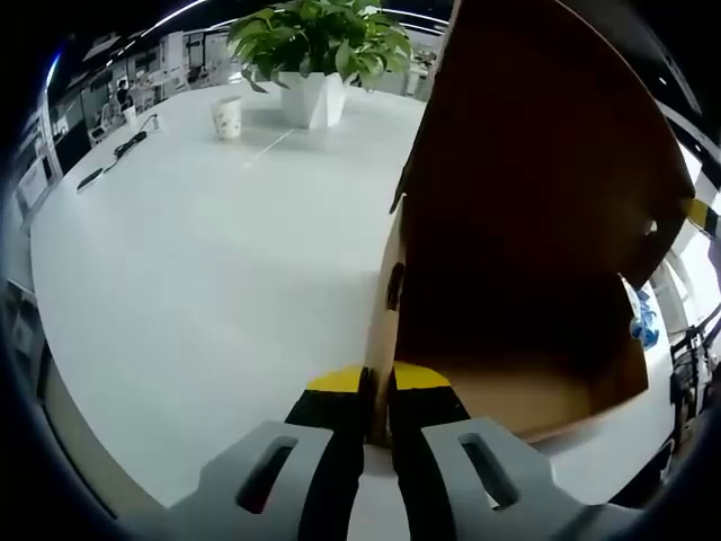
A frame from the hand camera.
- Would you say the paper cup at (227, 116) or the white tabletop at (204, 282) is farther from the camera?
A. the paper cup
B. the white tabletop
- A. the paper cup
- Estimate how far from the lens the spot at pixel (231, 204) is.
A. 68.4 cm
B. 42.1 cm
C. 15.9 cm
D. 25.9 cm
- D. 25.9 cm
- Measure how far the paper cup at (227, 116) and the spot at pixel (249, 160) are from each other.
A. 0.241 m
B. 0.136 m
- B. 0.136 m
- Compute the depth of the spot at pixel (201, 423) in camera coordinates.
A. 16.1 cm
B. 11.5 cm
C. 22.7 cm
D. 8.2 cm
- B. 11.5 cm
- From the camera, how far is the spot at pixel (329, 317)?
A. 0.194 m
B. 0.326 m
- A. 0.194 m
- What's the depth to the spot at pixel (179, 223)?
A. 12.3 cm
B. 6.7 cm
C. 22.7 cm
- C. 22.7 cm
